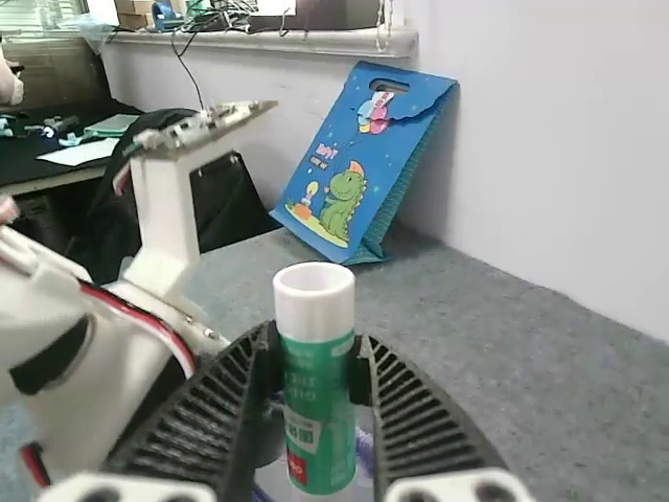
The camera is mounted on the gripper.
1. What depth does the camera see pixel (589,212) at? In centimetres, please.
Pixel (589,212) sits about 48.1 centimetres away.
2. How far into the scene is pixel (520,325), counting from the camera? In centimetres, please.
I'd estimate 46.6 centimetres.
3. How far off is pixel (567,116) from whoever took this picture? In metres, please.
Around 0.471 metres.
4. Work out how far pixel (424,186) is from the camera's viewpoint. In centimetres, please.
Its depth is about 66.3 centimetres.
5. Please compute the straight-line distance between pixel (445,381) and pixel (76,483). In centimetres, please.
36.9 centimetres
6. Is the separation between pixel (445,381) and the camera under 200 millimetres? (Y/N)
N
